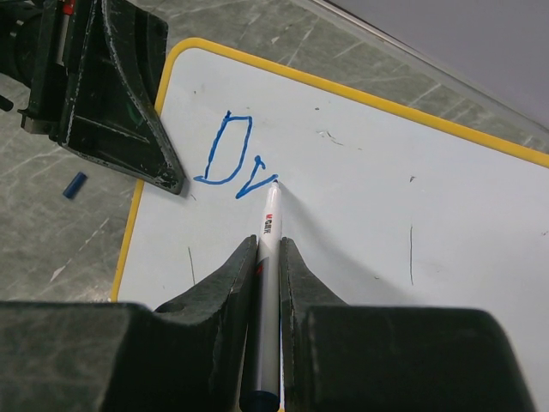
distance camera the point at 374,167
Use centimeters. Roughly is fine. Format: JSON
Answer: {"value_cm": 20}
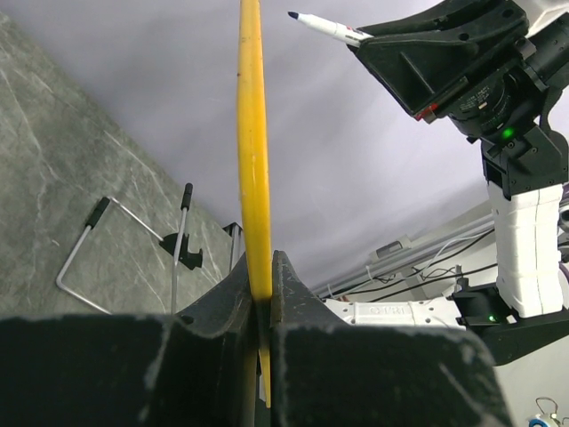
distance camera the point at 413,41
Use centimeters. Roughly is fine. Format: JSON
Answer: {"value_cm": 25}
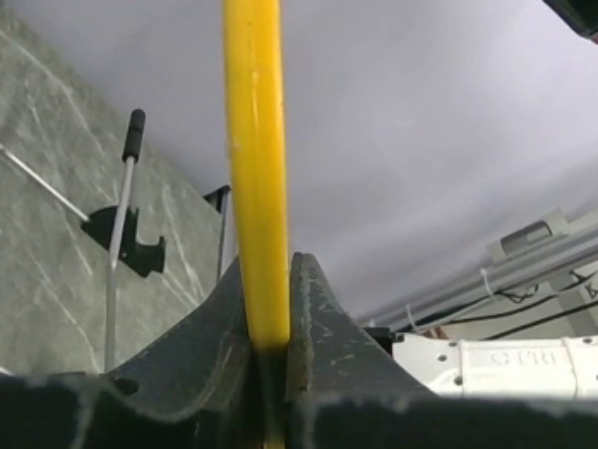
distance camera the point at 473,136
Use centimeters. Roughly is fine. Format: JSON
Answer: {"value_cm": 74}
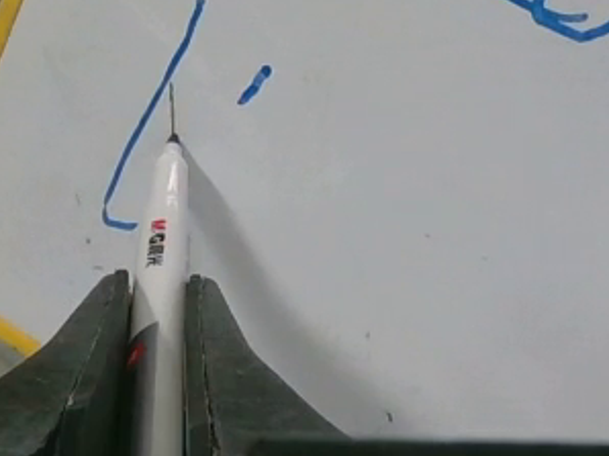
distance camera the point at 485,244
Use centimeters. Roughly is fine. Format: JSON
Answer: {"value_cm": 19}
